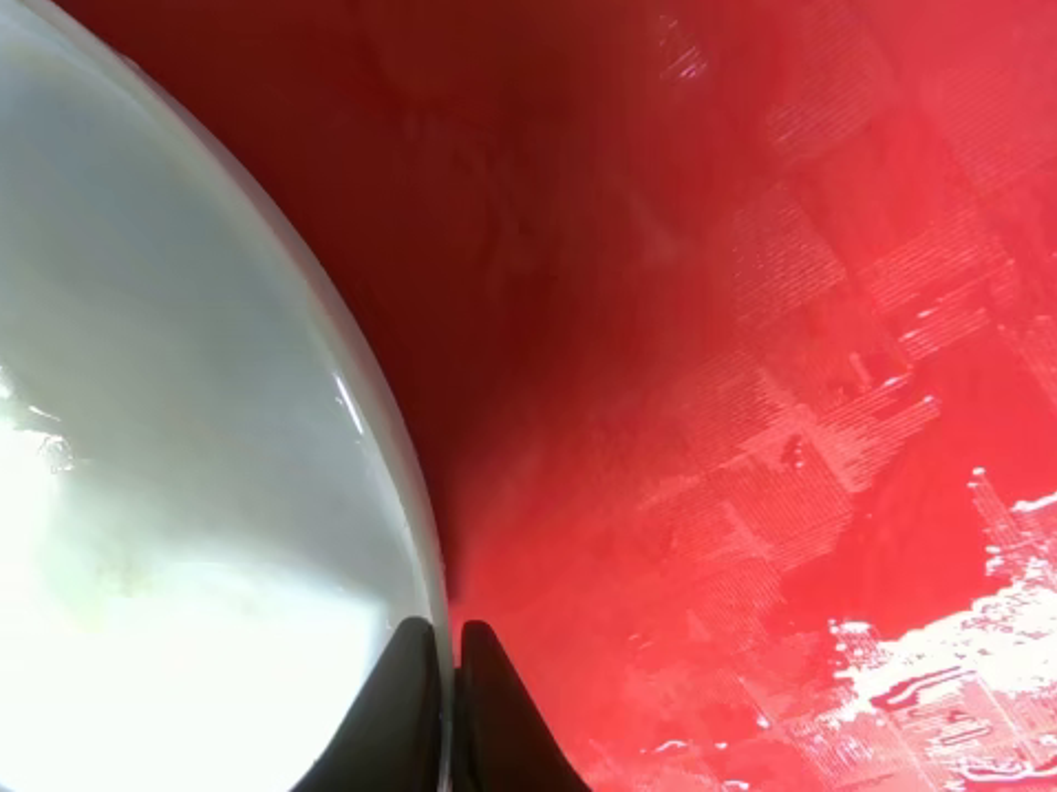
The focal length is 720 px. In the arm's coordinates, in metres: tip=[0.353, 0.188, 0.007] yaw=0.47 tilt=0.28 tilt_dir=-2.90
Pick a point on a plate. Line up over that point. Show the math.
Plate: pixel (9, 442)
Where the gripper would land: (463, 599)
Error right in the picture ≈ -0.077 m
Error up in the picture ≈ 0.017 m
Picture right, in the arm's axes = (cos(yaw), sin(yaw)) = (cos(0.47), sin(0.47)) = (0.892, 0.453)
Picture up, in the arm's axes = (-sin(yaw), cos(yaw)) = (-0.453, 0.892)
Move = error right × picture right + error up × picture up = -0.077 × (0.892, 0.453) + 0.017 × (-0.453, 0.892) = (-0.076, -0.020) m
Goal = tip + move = (0.353, 0.188) + (-0.076, -0.020) = (0.277, 0.168) m
Length of the move = √((-0.076)² + (-0.020)²) = 0.079 m
Lined up before moving (within 0.02 m)? 0.079 ≥ 0.02, so no
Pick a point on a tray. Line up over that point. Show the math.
Tray: pixel (802, 329)
Where the gripper would land: (463, 599)
Error right in the picture ≈ 0.038 m
Error up in the picture ≈ 0.044 m
Picture right, in the arm's axes = (cos(yaw), sin(yaw)) = (cos(0.47), sin(0.47)) = (0.892, 0.453)
Picture up, in the arm's axes = (-sin(yaw), cos(yaw)) = (-0.453, 0.892)
Move = error right × picture right + error up × picture up = 0.038 × (0.892, 0.453) + 0.044 × (-0.453, 0.892) = (0.014, 0.056) m
Goal = tip + move = (0.353, 0.188) + (0.014, 0.056) = (0.367, 0.244) m
Length of the move = √(0.014² + 0.056²) = 0.058 m
Lined up before moving (within 0.02 m)? 0.058 ≥ 0.02, so no
